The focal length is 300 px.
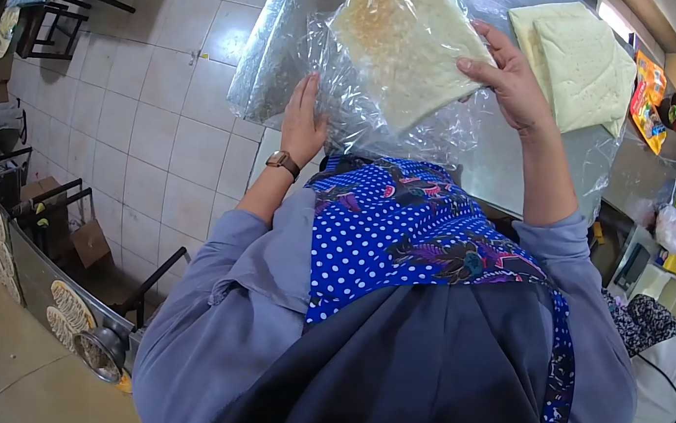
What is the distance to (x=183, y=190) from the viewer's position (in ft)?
4.777

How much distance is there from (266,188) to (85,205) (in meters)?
1.847

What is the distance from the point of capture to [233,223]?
0.415 meters

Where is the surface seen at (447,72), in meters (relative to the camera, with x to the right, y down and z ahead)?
(0.123, -0.158, 0.300)

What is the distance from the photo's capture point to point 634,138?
0.557 meters

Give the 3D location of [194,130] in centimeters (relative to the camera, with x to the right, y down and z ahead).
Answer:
(-71.3, -38.1, 131.4)

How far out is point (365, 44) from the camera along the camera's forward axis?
1.401ft

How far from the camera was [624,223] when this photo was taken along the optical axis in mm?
724

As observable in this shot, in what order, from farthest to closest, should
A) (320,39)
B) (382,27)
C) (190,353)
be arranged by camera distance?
(320,39), (382,27), (190,353)

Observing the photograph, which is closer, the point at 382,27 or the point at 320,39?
the point at 382,27

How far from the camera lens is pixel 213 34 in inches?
45.75

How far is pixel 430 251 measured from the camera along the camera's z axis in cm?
20.6

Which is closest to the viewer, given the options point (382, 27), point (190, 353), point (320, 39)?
point (190, 353)

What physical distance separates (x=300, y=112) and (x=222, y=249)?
24.7 cm

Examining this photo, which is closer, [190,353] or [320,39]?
[190,353]

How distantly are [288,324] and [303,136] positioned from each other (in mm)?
346

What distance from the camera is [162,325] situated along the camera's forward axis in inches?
7.89

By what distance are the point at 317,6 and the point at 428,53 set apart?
0.970ft

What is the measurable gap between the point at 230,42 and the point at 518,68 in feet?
4.393

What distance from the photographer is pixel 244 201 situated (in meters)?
0.444

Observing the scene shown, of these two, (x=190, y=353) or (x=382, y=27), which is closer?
(x=190, y=353)

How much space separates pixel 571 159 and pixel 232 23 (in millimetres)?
1463

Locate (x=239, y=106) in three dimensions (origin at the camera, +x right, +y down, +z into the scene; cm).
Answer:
(-20.2, -20.7, 55.7)
